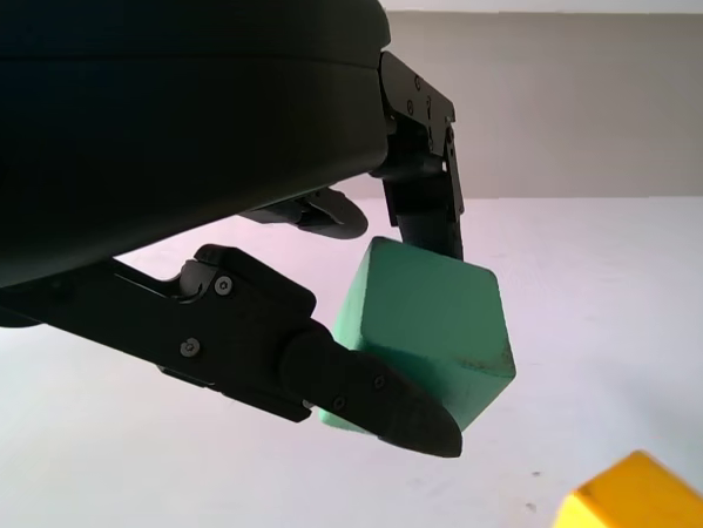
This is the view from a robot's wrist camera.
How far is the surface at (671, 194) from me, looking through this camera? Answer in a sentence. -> From the lens, the surface at (671, 194) is about 58.2 centimeters away.
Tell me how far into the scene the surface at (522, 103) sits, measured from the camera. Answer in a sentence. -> From the look of it, the surface at (522, 103) is 51.6 centimeters from the camera.
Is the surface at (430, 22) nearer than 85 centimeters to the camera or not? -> Yep.
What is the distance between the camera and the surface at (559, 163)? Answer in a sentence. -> The surface at (559, 163) has a depth from the camera of 55.2 centimeters.
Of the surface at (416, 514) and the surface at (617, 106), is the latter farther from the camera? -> Yep.
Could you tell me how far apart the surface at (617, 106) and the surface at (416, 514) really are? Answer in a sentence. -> The direct distance between the surface at (617, 106) and the surface at (416, 514) works out to 49.7 centimeters.
